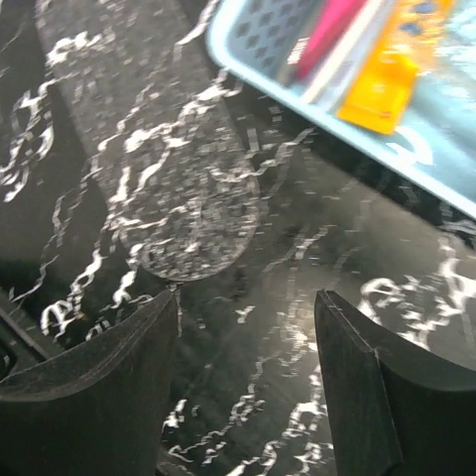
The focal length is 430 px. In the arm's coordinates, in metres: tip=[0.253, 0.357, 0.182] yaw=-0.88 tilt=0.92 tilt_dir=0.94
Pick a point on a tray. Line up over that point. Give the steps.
Tray: at (445, 149)
Going straight down, the gripper lands at: (309, 268)
Offset right in the picture ≈ 0.089 m
Offset up in the picture ≈ 0.077 m
Picture right, in the arm's axes = (cos(yaw), sin(yaw)) = (cos(-0.88), sin(-0.88)) = (0.637, -0.771)
Picture up, in the arm's axes = (-sin(yaw), cos(yaw)) = (0.771, 0.637)
Move = offset right × picture right + offset up × picture up = 0.089 × (0.637, -0.771) + 0.077 × (0.771, 0.637) = (0.116, -0.020) m
Goal = tip + move = (0.253, 0.357) + (0.116, -0.020) = (0.369, 0.337) m
Distance to move = √(0.116² + (-0.020)²) = 0.118 m
Already lined up (within 0.02 m)? 0.118 ≥ 0.02, so no
